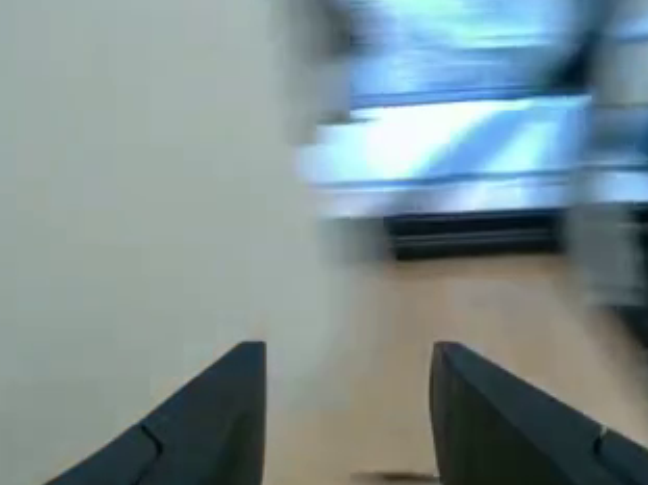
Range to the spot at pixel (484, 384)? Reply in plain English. Looks like 8.8 cm.
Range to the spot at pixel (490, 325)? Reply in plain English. Looks like 66.9 cm.
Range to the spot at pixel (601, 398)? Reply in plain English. Looks like 57.9 cm.
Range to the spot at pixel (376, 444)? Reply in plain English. Looks like 54.2 cm.
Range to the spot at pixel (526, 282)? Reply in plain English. Looks like 73.2 cm.
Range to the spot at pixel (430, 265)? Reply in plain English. Looks like 76.6 cm.
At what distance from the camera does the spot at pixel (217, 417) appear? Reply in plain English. I'd say 7.6 cm.
